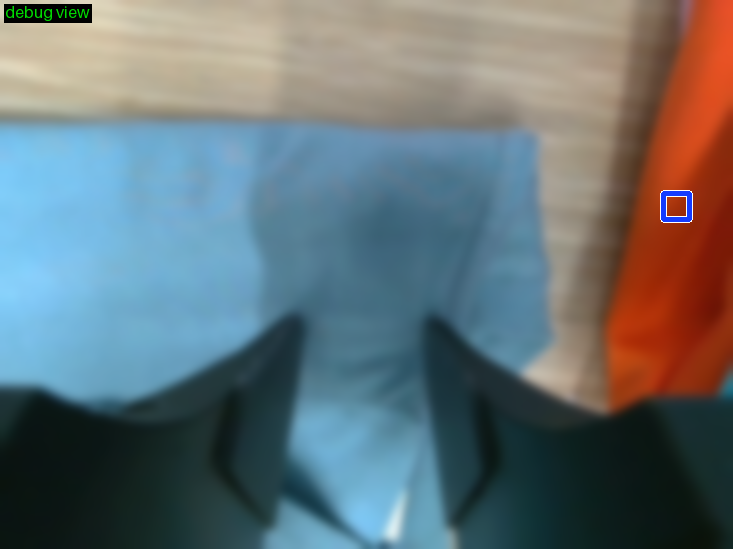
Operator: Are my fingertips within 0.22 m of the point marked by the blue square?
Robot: yes
